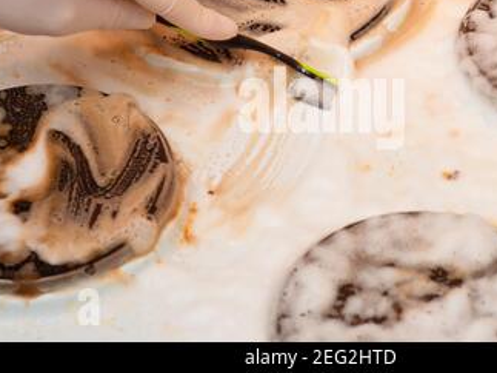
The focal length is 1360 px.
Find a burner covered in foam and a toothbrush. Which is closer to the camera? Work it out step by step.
Burner covered in foam: at (423, 284), depth ≈ 75.8 cm
Toothbrush: at (257, 48), depth ≈ 89.0 cm
Compare the depths: 75.8 < 89.0
Closer: burner covered in foam
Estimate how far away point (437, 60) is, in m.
0.900
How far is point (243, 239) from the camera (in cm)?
81.1
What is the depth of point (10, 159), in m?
0.816
